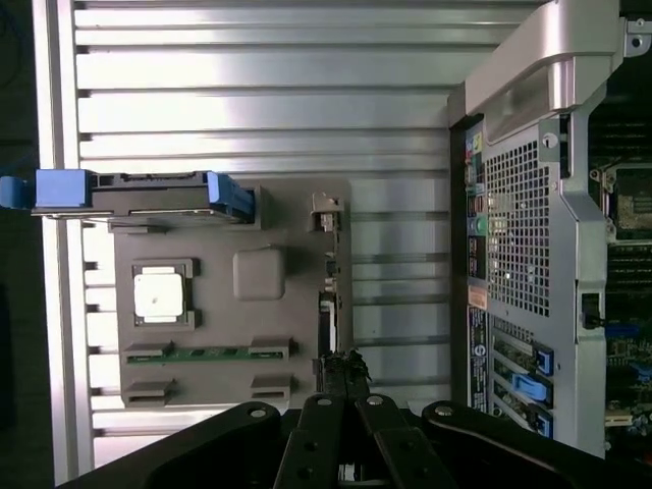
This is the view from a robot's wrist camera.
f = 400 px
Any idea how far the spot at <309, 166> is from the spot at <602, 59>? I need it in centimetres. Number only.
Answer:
23.4
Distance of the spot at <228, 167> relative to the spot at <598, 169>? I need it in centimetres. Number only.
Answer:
34.1
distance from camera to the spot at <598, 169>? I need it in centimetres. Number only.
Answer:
36.3
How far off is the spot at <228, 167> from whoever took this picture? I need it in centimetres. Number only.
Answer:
37.5
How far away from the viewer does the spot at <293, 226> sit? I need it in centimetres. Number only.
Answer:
37.4
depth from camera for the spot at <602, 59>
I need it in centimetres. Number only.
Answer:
21.3
